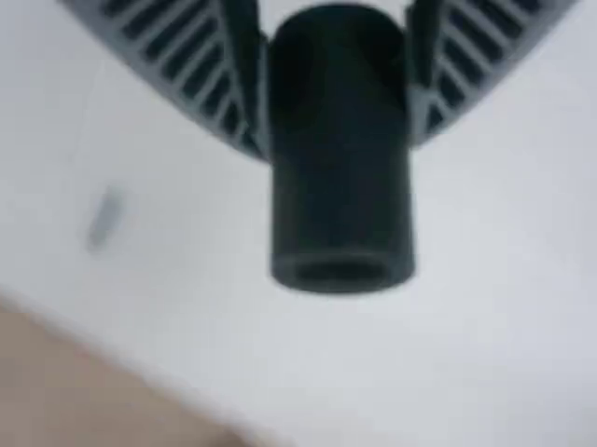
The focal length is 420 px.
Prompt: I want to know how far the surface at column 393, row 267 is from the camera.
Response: 4.3 in

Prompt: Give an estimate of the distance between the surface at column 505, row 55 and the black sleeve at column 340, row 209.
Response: 2.0 in

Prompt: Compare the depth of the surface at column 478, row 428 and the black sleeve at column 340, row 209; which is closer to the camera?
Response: the black sleeve at column 340, row 209

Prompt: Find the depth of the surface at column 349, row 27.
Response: 4.7 in

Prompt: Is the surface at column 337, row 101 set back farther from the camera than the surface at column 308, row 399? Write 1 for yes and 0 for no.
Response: 0

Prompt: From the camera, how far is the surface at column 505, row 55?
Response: 3.7 in

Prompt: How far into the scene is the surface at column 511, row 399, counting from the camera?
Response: 10.3 in

